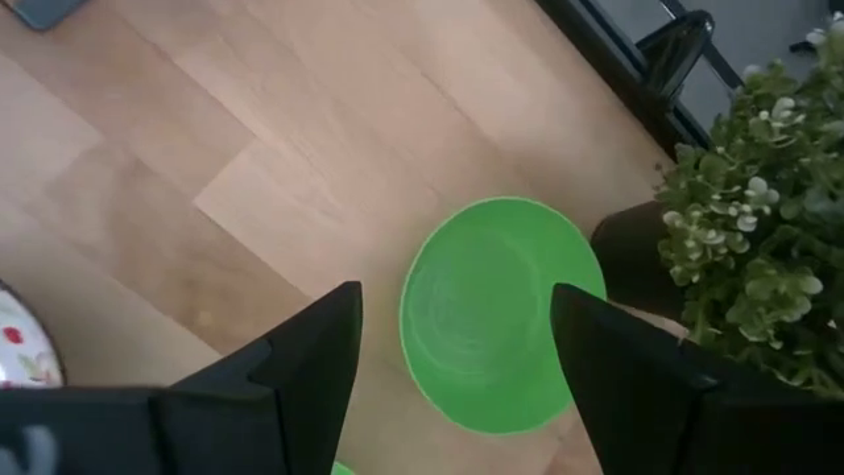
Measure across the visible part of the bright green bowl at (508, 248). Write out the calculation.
Actual size: about 13.9 cm
Edges: (460, 425), (534, 201)
Apparent size = sqrt((534 - 460)^2 + (425 - 201)^2) = 236 px
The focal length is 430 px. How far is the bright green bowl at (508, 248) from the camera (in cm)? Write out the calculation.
Depth = focal length * actual size / apparent size = 430 * 13.9 / 236 = 25.3 cm
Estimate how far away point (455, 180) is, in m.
0.259
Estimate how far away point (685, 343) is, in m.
0.074
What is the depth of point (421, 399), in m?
0.279
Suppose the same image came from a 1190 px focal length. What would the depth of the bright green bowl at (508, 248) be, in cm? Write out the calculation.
Depth = focal length * actual size / apparent size = 1190 * 13.9 / 236 = 70.1 cm
